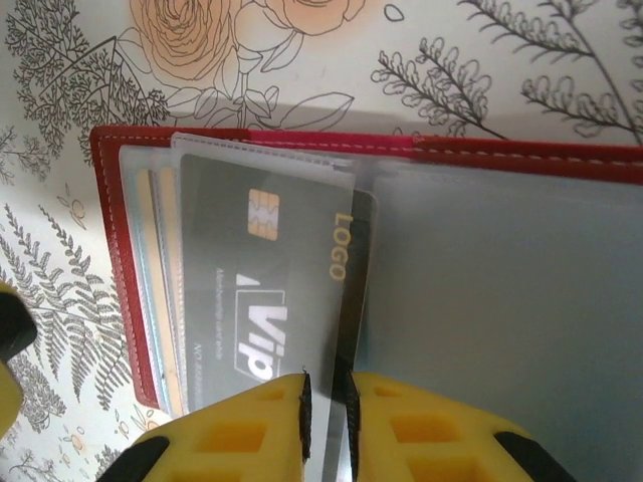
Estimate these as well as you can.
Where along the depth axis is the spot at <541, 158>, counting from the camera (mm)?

It's 71mm away.

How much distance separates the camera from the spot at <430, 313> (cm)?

About 8.3cm.

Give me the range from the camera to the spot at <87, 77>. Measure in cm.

I'd say 12.8cm.

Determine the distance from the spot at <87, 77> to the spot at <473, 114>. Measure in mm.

About 122mm, straight-line.

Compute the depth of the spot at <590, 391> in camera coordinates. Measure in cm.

It's 7.3cm away.

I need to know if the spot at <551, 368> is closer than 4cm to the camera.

no

